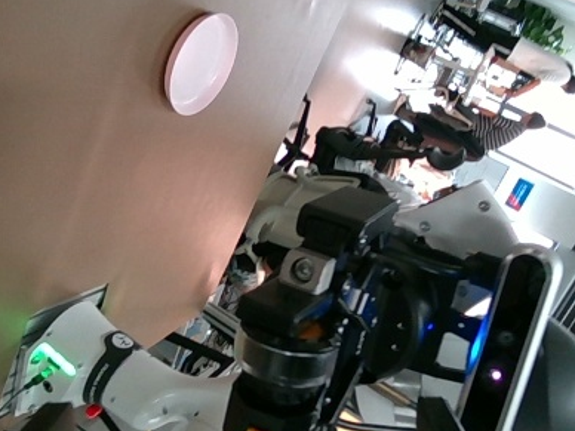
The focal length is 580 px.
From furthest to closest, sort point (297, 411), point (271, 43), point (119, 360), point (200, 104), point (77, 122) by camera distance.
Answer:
1. point (271, 43)
2. point (200, 104)
3. point (119, 360)
4. point (77, 122)
5. point (297, 411)

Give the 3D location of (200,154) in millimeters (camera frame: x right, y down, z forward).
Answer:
(-180, -127, 1187)

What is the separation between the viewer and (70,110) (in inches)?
30.39

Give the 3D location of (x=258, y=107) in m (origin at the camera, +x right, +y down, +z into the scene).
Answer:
(-0.067, -0.252, 1.323)

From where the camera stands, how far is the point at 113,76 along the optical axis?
81.3cm

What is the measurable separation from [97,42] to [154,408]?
573mm

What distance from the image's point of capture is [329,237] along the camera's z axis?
0.891 feet

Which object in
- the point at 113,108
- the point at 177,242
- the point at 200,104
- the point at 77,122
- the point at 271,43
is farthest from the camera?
the point at 177,242

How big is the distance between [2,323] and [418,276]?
2.596ft

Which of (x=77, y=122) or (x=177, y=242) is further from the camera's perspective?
(x=177, y=242)

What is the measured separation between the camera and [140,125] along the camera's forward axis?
3.080ft

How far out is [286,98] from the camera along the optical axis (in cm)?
145.9

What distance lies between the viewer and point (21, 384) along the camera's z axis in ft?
3.286

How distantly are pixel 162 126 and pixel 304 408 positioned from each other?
2.652 ft

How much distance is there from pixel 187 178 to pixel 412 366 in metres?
0.943

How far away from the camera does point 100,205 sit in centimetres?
95.1

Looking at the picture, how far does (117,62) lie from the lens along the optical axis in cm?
81.0

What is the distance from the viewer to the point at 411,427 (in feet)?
1.109

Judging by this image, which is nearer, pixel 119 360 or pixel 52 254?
pixel 52 254

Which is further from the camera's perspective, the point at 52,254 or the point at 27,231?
the point at 52,254

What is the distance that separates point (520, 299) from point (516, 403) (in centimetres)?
4.8

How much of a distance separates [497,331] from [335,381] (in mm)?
80

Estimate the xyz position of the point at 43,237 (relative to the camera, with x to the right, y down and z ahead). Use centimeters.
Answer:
(-36.7, 3.3, 86.2)
